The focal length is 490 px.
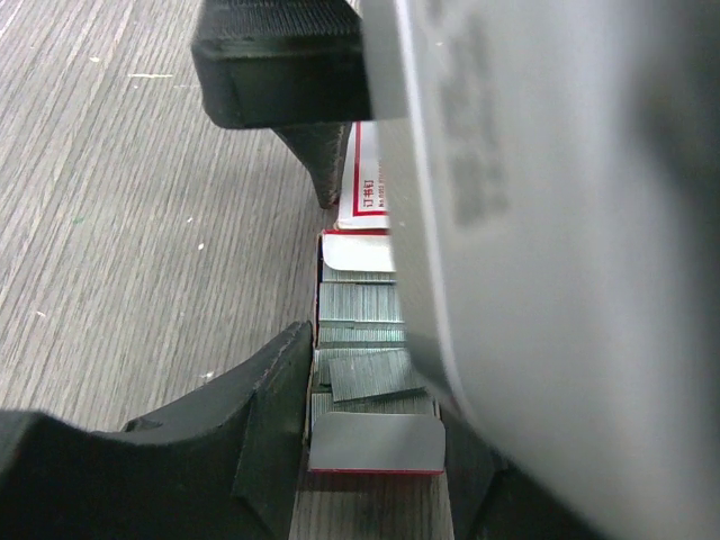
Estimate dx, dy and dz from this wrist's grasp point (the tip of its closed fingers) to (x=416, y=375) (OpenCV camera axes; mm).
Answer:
(12, 11, -14)

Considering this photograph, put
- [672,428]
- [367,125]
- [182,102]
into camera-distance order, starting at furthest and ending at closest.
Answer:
[182,102]
[367,125]
[672,428]

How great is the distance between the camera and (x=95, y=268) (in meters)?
0.16

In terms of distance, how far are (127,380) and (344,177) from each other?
0.09m

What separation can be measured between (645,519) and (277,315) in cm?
12.9

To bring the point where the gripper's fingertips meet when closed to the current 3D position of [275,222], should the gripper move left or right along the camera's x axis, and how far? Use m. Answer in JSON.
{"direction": "left", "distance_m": 0.034}

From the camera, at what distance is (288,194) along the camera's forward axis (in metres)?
0.18

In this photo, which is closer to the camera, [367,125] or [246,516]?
[246,516]

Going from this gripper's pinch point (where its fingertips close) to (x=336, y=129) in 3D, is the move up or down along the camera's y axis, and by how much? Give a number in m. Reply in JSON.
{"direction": "up", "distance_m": 0.051}

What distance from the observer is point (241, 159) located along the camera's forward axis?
0.18 meters

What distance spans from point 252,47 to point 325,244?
3.76 inches

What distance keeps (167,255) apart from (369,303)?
71mm

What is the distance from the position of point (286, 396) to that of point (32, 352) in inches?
3.60

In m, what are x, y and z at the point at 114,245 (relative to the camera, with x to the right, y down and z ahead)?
(-0.082, -0.008, 0.165)

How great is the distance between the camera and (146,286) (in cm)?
15.9

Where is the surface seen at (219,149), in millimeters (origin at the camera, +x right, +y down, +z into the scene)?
(-53, -46, 186)

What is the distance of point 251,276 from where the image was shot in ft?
0.53

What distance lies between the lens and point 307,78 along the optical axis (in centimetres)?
6.0

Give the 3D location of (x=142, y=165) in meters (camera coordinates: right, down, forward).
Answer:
(-0.079, -0.038, 0.180)

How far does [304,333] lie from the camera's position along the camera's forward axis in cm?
13.2

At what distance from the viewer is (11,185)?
173 mm

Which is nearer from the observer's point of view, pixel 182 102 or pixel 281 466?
pixel 281 466

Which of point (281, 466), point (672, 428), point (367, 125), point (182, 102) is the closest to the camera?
point (672, 428)

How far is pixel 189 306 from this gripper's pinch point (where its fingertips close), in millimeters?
59

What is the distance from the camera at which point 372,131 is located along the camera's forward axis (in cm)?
16.9

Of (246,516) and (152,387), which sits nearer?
(246,516)
